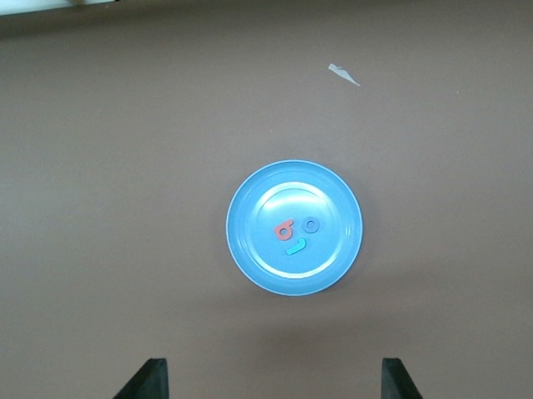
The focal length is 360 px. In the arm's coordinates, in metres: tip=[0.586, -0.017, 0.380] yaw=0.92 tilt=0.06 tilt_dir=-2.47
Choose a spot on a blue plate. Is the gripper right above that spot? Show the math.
Blue plate: at (294, 219)
Going straight down, the gripper lands at: (306, 251)
Error right in the image ≈ -0.016 m
Error up in the image ≈ 0.048 m
Image right, in the arm's axes = (cos(yaw), sin(yaw)) = (cos(0.92), sin(0.92)) = (0.606, 0.796)
Image up, in the arm's axes = (-sin(yaw), cos(yaw)) = (-0.796, 0.606)
Move = error right × image right + error up × image up = -0.016 × (0.606, 0.796) + 0.048 × (-0.796, 0.606) = (-0.048, 0.016) m
New position = tip + move = (0.586, -0.017) + (-0.048, 0.016) = (0.538, -0.001) m
Distance to move = √((-0.048)² + 0.016²) = 0.051 m
Lined up (within 0.02 m)? 0.051 ≥ 0.02, so no
